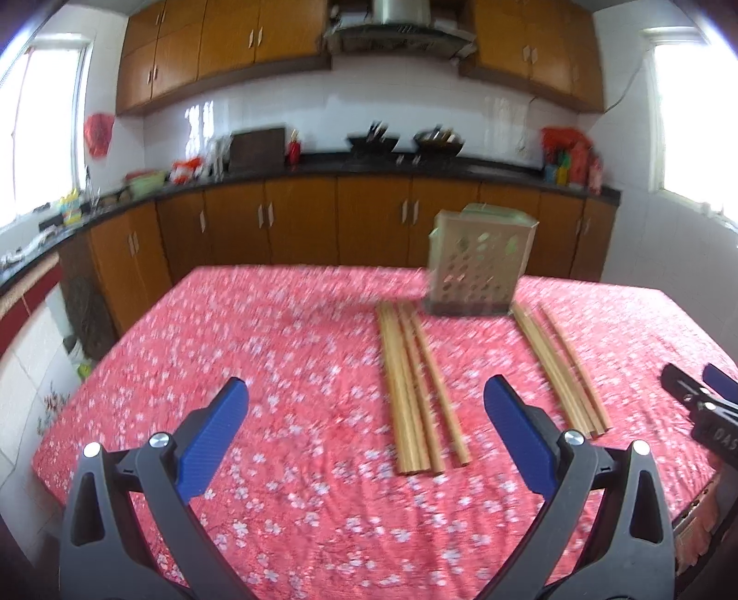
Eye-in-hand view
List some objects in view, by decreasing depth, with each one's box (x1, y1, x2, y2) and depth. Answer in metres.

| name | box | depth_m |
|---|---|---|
| wooden cabinet | [526, 192, 584, 278] | 1.497 |
| wooden cabinet | [337, 176, 411, 267] | 1.407 |
| wooden cabinet | [264, 177, 338, 265] | 1.393 |
| wooden cabinet | [205, 182, 270, 265] | 1.382 |
| wooden cabinet | [407, 178, 479, 267] | 1.371 |
| wooden cabinet | [571, 199, 617, 282] | 1.369 |
| wooden cabinet | [156, 192, 212, 283] | 1.368 |
| wooden chopstick | [539, 304, 613, 433] | 0.205 |
| wooden chopstick | [511, 302, 590, 435] | 0.200 |
| wooden chopstick | [404, 304, 471, 465] | 0.189 |
| wooden chopstick | [399, 306, 445, 474] | 0.181 |

